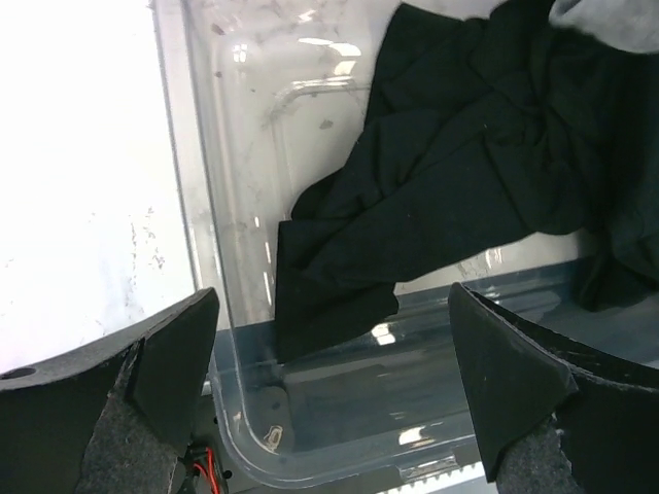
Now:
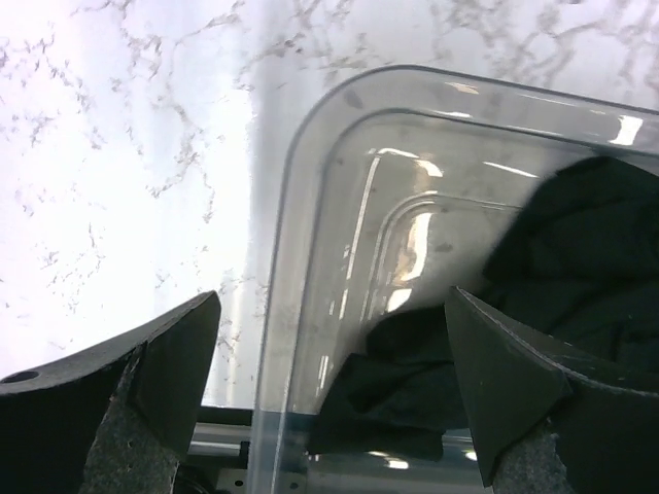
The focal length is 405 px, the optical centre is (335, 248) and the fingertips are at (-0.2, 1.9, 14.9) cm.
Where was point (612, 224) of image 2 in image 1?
[437, 65]
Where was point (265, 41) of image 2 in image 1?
out of view
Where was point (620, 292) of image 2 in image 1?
[466, 108]
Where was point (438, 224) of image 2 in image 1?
[313, 107]
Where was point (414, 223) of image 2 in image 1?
[295, 110]
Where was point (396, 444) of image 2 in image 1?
[353, 306]
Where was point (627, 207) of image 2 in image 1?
[441, 49]
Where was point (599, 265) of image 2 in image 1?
[443, 96]
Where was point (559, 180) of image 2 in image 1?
[386, 45]
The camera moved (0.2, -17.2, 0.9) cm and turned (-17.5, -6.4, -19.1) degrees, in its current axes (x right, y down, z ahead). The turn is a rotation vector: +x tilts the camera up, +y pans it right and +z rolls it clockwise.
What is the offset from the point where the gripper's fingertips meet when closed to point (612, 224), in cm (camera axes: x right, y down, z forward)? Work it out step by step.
Same point in image 1: (437, 65)
Lens distortion: small
Without the rotation = (437, 65) rotated by (17.5, 6.4, 19.1) degrees = (607, -57)
Shift in y = -57 - 224 = -281 px
Pixels from centre = -57 - 248 = -305 px
Depth = (focal length · move down - pixels from centre · move ahead) / shift = (405 · (-17.2) - (-305) · 0.9) / (-281) = (-6966 - (-274.5)) / (-281) = -6691.5 / (-281) = 23.8 cm
Right of the camera ≈ 16.5 cm
Down from the camera ≈ -1.4 cm
Offset = (right, down, depth) - fingertips = (16.5, -1.4, 23.8) - (-0.2, 1.9, 14.9) = (16.7, -3.3, 8.9) cm
Between the fingers? no
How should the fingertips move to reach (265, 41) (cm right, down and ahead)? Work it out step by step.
Same point in image 1: out of view, so can't triangulate
Depth by eye ≈ 20.6 cm
Right of the camera ≈ -3.6 cm
Down from the camera ≈ -10.7 cm
Offset = (right, down, depth) - fingertips = (-3.6, -10.7, 20.6) - (-0.2, 1.9, 14.9) = (-3.4, -12.6, 5.7) cm
Between the fingers? no
